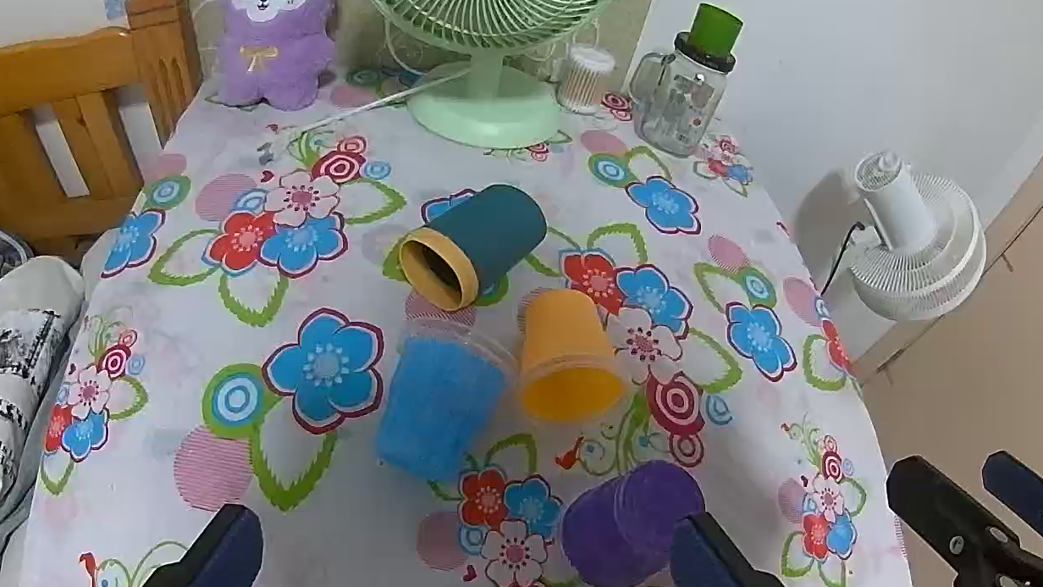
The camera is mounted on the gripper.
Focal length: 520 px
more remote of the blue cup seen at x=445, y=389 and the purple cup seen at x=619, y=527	blue cup
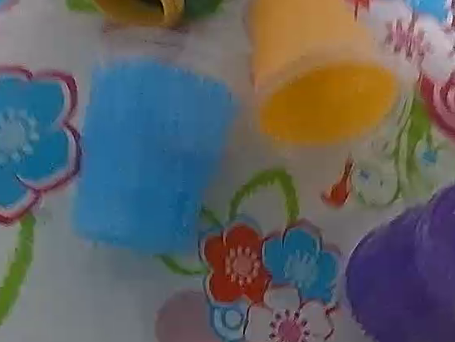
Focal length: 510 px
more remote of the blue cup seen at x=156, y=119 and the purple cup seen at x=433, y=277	blue cup
